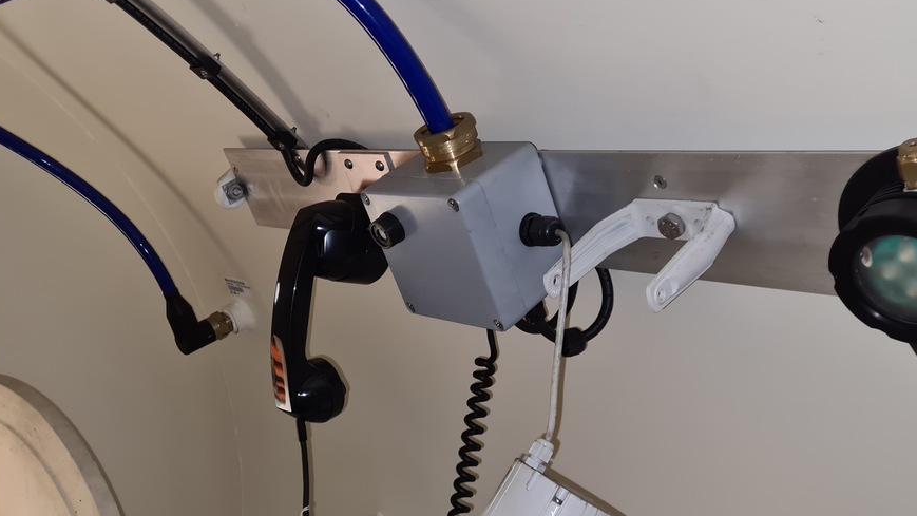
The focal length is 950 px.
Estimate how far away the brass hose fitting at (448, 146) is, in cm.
75.6
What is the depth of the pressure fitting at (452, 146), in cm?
75.6
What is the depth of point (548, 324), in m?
0.77
